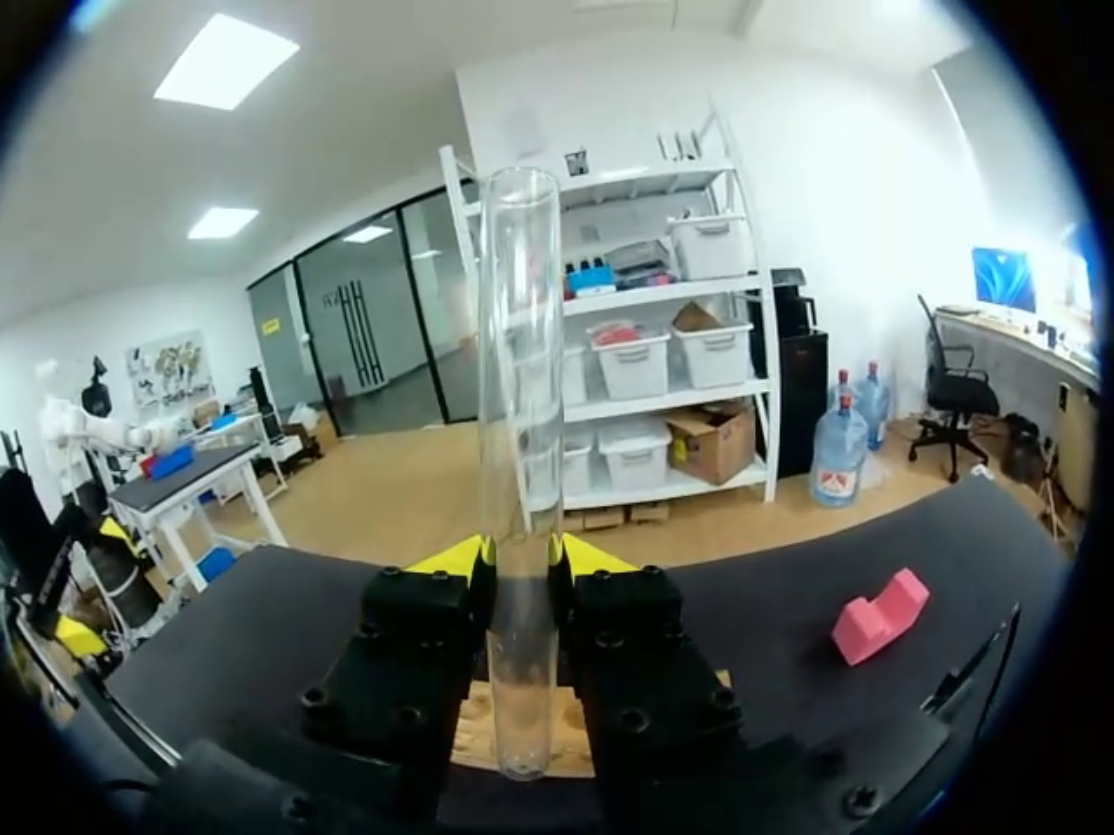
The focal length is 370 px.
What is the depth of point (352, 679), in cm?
4.8
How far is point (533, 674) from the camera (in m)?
0.087
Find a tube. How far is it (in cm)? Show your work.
Pixel: (519, 286)
Edge pixels: (482, 474), (560, 475)
Size in the image = √((560 - 482)² + (475 - 474)²) = 78 px
Actual size ≈ 2.0 cm
Depth = focal length × actual size / size in the image = 370 × 2.0 / 78 = 9.5 cm
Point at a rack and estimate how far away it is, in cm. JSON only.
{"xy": [655, 187], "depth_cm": 134.6}
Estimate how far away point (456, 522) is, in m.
1.918
